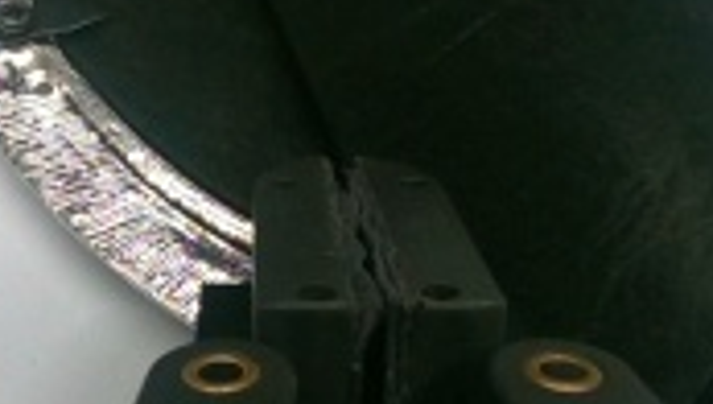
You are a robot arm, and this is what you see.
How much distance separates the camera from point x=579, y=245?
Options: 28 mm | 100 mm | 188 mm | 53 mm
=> 100 mm
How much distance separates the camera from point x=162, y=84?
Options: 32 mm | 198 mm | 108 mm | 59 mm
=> 108 mm
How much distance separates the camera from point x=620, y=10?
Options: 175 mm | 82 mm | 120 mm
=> 120 mm
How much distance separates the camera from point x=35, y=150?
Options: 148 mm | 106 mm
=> 106 mm
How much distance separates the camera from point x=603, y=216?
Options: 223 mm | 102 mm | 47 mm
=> 102 mm
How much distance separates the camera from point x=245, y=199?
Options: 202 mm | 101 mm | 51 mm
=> 101 mm
